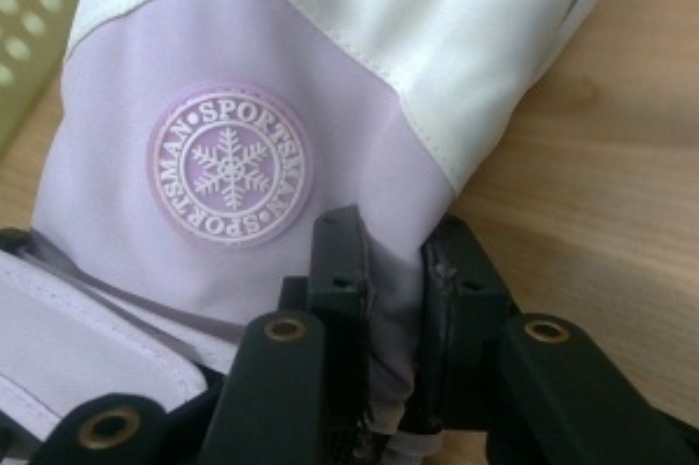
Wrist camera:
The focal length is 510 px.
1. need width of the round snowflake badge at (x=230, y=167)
2.7 centimetres
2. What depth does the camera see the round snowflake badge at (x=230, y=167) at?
9.0 centimetres
